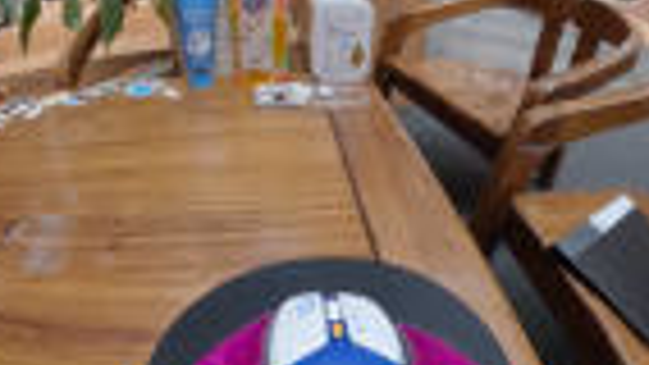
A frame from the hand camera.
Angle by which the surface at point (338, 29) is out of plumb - 3°
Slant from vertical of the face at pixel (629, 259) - 85°
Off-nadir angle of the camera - 54°
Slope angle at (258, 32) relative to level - 90°
